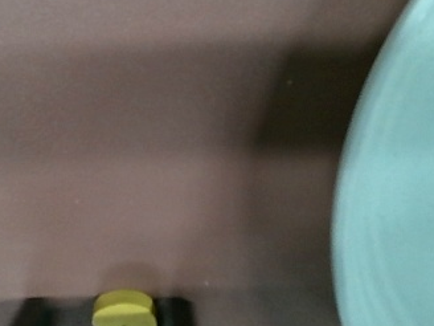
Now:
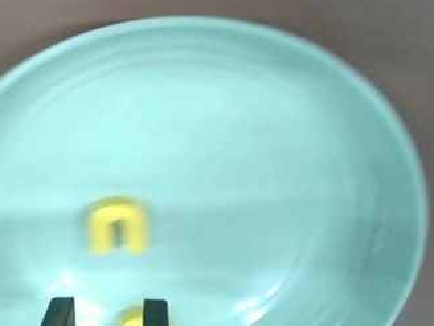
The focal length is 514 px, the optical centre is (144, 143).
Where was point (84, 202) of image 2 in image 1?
out of view
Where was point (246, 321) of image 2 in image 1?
out of view
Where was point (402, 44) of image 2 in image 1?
out of view
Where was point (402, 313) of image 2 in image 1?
out of view
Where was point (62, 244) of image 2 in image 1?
out of view
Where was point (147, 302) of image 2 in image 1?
on the gripper
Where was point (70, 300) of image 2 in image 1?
on the gripper
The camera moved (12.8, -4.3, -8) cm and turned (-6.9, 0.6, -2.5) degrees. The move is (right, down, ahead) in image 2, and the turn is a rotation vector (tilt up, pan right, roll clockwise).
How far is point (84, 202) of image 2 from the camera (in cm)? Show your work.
Match in image 1: out of view, so can't triangulate
Depth by eye ≈ 21.5 cm
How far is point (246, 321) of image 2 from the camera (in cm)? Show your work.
Match in image 1: out of view, so can't triangulate
Depth by eye ≈ 24.1 cm
